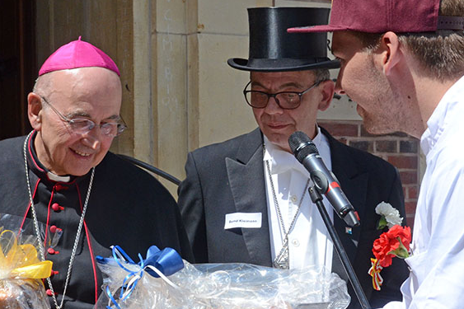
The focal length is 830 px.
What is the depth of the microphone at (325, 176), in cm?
238.9
